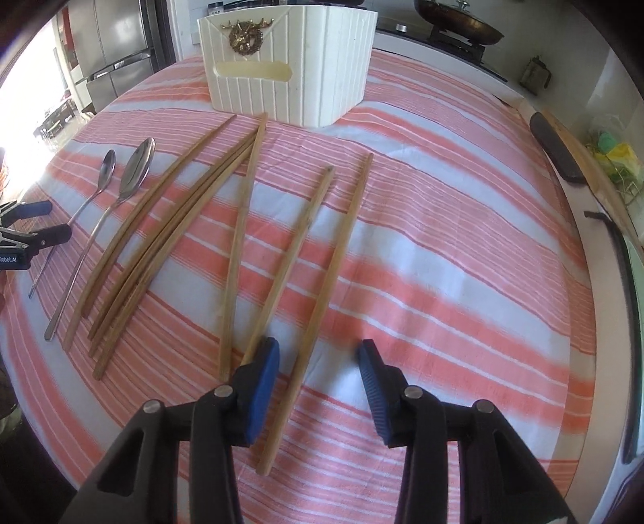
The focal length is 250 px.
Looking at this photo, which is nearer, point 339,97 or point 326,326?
point 326,326

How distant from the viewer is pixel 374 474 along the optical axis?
95 mm

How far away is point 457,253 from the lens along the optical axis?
15.2 cm

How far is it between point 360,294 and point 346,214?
5.7 cm

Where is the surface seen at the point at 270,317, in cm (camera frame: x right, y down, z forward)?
(-2.5, 2.1, 12.8)

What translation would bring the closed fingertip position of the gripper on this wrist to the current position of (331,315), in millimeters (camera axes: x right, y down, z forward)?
(6, -17, 2)

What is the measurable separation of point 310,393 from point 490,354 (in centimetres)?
11.4

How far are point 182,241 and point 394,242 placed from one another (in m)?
0.14

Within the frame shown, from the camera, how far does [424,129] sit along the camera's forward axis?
21.6 cm

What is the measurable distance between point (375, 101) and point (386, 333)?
26.8 cm

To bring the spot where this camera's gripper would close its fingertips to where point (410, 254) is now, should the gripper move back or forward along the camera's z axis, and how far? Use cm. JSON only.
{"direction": "forward", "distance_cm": 2.0}

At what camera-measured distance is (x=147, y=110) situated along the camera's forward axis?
0.23 meters

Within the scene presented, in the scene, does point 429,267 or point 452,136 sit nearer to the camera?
point 429,267

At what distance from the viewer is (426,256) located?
0.490 ft

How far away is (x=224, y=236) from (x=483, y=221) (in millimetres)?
198

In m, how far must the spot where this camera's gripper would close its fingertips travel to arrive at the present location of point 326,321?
0.01

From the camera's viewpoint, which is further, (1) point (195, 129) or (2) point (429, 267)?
(1) point (195, 129)

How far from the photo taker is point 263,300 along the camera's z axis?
133mm

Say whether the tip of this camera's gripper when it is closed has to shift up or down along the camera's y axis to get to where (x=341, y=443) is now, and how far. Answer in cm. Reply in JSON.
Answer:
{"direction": "down", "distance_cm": 4.4}

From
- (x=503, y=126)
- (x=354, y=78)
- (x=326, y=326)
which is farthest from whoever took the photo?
(x=503, y=126)

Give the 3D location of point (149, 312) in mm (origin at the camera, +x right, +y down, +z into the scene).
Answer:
(-102, 21, 124)

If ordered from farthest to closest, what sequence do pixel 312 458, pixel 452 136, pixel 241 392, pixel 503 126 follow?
pixel 503 126, pixel 452 136, pixel 312 458, pixel 241 392

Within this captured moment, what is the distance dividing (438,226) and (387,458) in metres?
0.15

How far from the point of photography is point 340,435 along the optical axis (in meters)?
0.10

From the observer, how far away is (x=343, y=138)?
0.650 feet

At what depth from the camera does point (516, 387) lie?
114 millimetres

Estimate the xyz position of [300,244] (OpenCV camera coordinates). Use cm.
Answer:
(-1.0, -2.1, 14.8)
